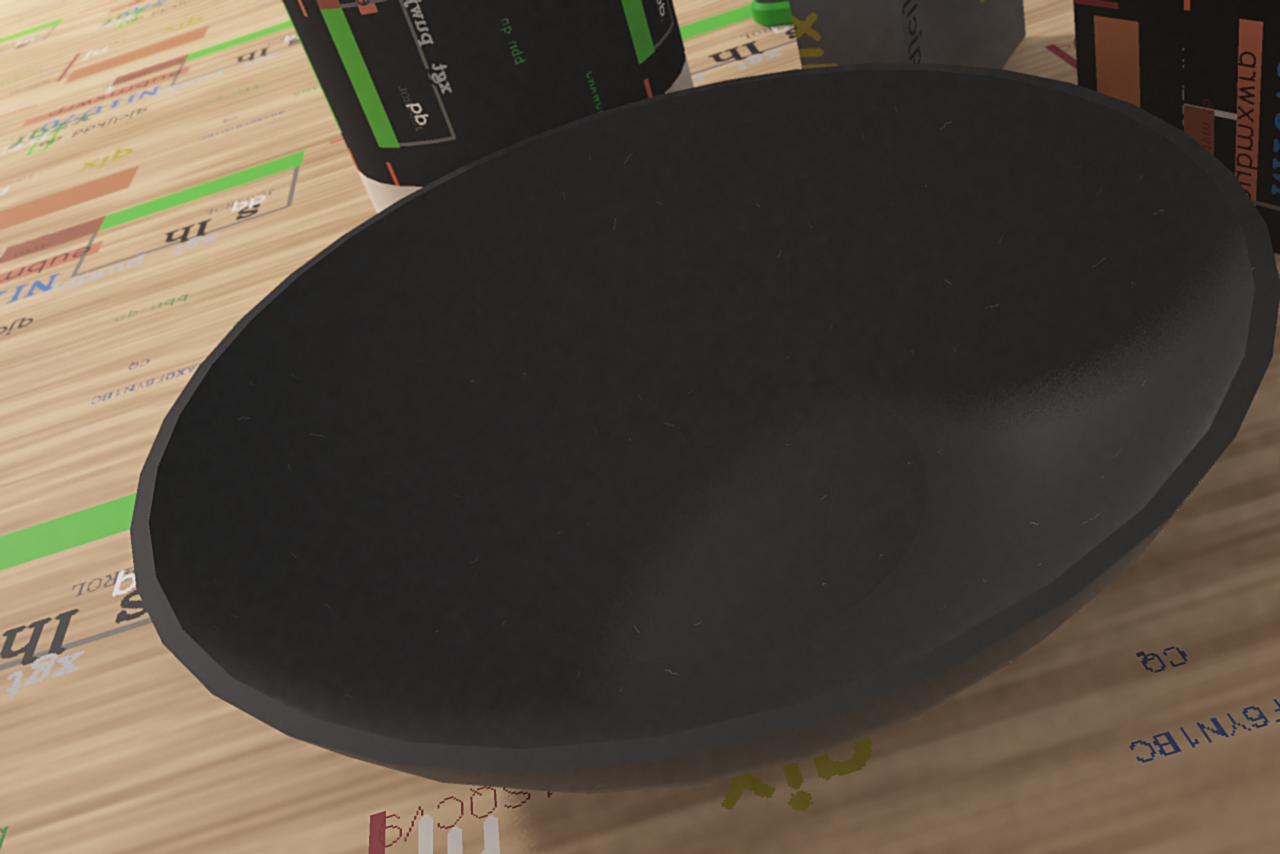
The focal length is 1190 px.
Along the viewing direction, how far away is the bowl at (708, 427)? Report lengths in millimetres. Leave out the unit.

234

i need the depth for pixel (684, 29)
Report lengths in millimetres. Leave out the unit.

430

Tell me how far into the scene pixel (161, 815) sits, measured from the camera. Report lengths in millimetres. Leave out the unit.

198

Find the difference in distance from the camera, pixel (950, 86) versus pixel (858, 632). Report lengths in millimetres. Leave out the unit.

48

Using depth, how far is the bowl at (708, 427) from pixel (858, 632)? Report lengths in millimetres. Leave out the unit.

64

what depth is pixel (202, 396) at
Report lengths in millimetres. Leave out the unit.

211

